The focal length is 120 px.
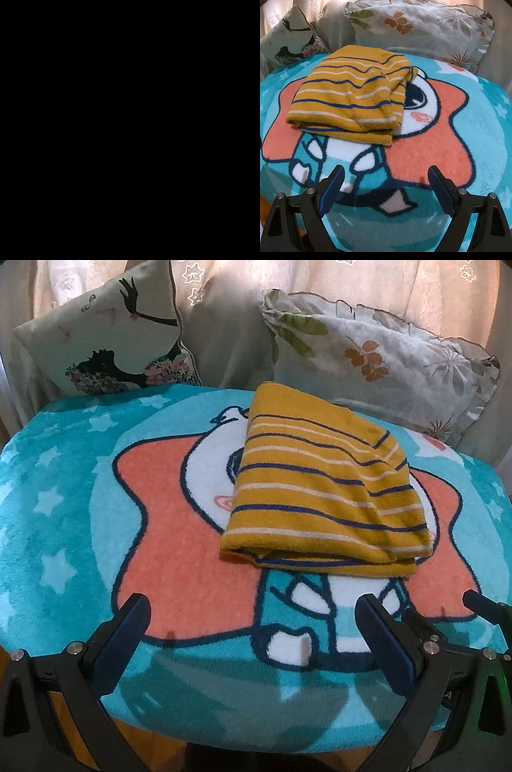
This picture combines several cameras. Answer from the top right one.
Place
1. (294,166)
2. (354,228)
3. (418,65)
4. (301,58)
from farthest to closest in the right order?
(301,58)
(418,65)
(294,166)
(354,228)

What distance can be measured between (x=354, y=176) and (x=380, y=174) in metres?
0.034

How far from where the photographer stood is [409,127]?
185mm

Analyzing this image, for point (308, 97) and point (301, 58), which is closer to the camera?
point (308, 97)

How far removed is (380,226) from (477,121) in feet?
0.814

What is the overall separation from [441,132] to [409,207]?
0.403 feet

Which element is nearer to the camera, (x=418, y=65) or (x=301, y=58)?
(x=418, y=65)

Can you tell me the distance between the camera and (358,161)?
156 millimetres

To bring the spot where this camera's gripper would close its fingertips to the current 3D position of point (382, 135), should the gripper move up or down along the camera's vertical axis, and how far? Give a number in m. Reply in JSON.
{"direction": "up", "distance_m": 0.032}

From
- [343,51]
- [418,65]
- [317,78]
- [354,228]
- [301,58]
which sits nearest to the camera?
[354,228]

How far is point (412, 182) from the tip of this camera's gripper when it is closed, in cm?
4.6

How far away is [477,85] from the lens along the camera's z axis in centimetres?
26.0

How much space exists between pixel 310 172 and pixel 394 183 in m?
0.124

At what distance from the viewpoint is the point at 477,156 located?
0.152 meters

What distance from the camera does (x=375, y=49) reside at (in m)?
0.246

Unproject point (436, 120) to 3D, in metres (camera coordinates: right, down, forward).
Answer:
(0.086, -0.011, 0.193)

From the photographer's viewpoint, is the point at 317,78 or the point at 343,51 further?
the point at 343,51

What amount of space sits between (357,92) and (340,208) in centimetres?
16.5

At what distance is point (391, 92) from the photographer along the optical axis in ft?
0.598

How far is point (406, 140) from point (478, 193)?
5.88 inches

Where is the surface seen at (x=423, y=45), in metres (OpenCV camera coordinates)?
(0.115, -0.247, 0.292)

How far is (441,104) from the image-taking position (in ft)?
0.698

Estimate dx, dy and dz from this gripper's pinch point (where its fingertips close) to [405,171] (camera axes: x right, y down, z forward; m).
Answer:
(0.025, 0.015, 0.022)

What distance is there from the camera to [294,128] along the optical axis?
185 millimetres

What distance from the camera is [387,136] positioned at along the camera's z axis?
158 millimetres

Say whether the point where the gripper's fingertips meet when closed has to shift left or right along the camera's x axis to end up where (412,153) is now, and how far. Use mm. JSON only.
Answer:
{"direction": "right", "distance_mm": 37}

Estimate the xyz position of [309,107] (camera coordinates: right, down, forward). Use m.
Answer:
(-0.119, -0.031, 0.157)
